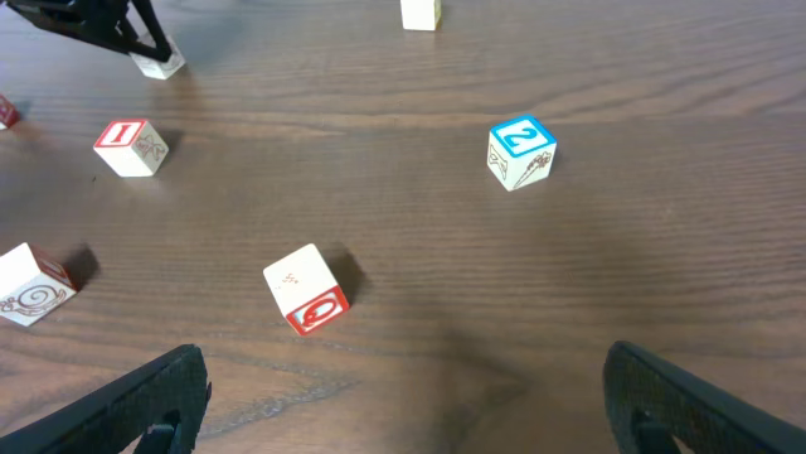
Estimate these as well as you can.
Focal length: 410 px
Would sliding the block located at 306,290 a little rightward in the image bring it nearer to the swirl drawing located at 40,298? no
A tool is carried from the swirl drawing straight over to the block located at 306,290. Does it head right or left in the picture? right
